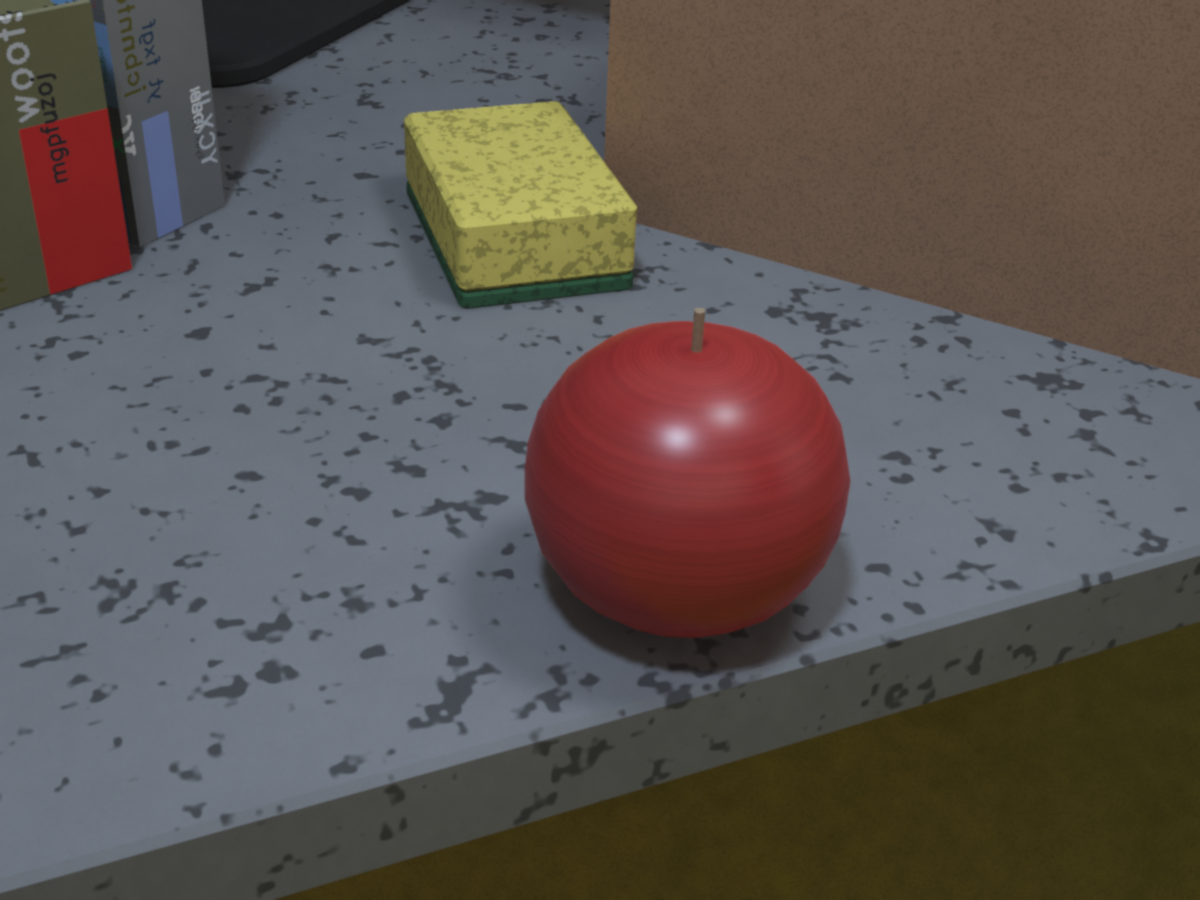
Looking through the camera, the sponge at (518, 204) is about 49.9 centimeters away.
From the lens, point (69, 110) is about 47.8 centimeters away.
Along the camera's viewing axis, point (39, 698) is 35.1 centimeters out.
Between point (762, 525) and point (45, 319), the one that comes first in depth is point (762, 525).
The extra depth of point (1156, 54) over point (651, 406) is 10.7 centimeters.
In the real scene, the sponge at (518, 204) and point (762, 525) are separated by 20.0 centimeters, point to point.
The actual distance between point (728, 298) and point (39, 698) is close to 26.3 centimeters.
